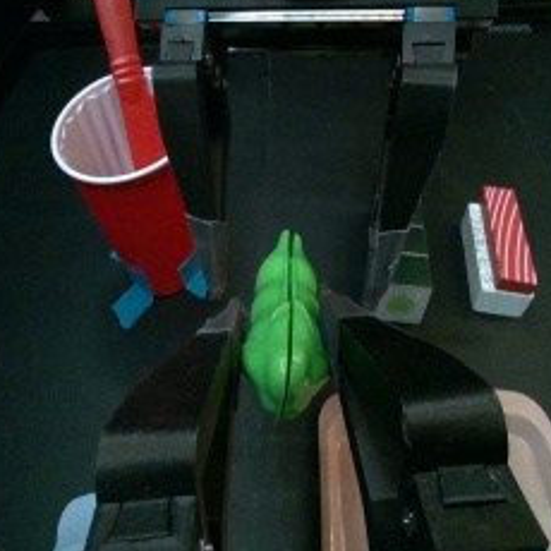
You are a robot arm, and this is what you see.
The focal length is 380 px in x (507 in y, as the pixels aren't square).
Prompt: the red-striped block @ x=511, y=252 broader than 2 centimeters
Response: Yes

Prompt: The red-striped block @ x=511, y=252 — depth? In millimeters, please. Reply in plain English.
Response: In camera coordinates, the red-striped block @ x=511, y=252 has a depth of 333 millimeters.

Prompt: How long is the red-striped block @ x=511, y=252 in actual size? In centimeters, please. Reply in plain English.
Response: The overall length of the red-striped block @ x=511, y=252 works out to 9.1 centimeters.

